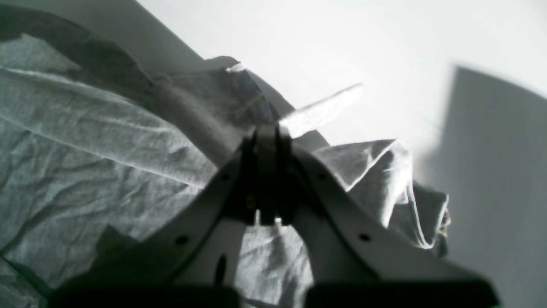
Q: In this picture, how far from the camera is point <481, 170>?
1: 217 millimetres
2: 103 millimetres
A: 1
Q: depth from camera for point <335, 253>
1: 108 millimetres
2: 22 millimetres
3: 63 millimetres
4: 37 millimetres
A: 3
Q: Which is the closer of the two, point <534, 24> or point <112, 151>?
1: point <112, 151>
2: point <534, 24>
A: 1
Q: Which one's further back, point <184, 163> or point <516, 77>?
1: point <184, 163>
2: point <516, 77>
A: 2
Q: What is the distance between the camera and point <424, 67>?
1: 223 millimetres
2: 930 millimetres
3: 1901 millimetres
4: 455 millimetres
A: 1
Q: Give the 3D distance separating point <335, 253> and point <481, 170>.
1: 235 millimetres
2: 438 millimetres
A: 1
